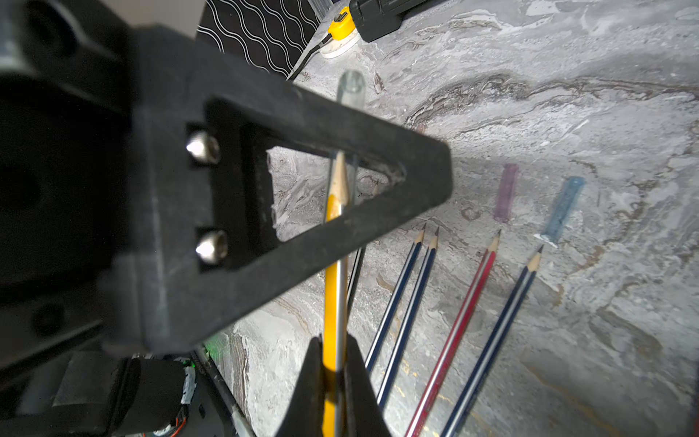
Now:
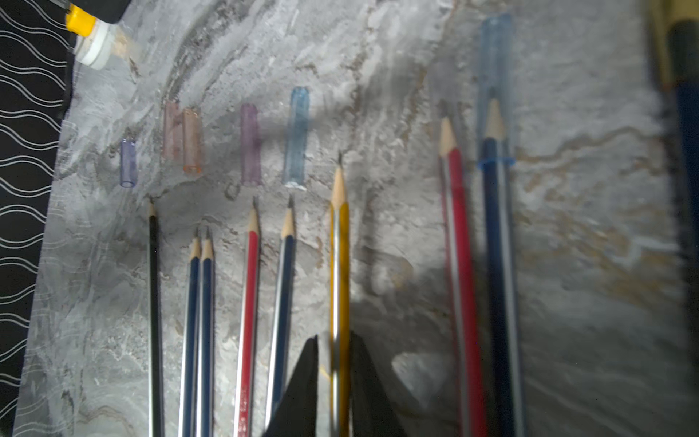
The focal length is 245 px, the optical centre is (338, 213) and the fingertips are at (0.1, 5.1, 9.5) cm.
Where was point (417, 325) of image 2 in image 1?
[654, 387]
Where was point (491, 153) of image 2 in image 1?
out of view
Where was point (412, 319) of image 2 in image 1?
[649, 381]
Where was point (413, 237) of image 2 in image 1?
[670, 329]
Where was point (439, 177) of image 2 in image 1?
out of view
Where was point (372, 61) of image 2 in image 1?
[664, 191]
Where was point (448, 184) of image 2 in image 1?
out of view
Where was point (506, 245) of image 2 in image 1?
out of view
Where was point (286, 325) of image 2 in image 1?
[508, 329]
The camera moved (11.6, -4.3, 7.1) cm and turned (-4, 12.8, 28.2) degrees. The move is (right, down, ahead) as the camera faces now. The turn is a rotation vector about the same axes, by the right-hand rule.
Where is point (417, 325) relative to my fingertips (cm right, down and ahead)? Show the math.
Same point in image 1: (654, 387)
Lens distortion: small
Without the rotation = (654, 387) rotated by (4, -12.8, -28.2) degrees = (563, 213)
Shift in x = 563 - 417 = 146 px
Pixels from centre = 563 - 338 = 225 px
Depth = (focal length · move right - pixels from centre · move ahead) / shift = (245 · 11.6 - 225 · 7.1) / 146 = (2842 - 1597.5) / 146 = 1244.5 / 146 = 8.5 cm
Right of the camera ≈ 2.8 cm
Down from the camera ≈ 3.6 cm
From the fingertips = (right, down, depth) - fingertips = (2.8, 3.6, 8.5) - (0.1, 5.1, 9.5) = (2.7, -1.5, -1.0) cm
Would closing now pinch that exact spot? maybe
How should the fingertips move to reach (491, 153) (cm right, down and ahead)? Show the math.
Same point in image 1: out of view, so can't triangulate
Estimated depth ≈ 8.1 cm
Right of the camera = (x - centre x) · depth / focal length = (491 - 338) · 8.1 / 245 = 5.1 cm
Down from the camera = (y - centre y) · depth / focal length = (153 - 213) · 8.1 / 245 = -2.0 cm
From the fingertips = (right, down, depth) - fingertips = (5.1, -2.0, 8.1) - (0.1, 5.1, 9.5) = (5.0, -7.1, -1.4) cm
Would closing now pinch that exact spot? no
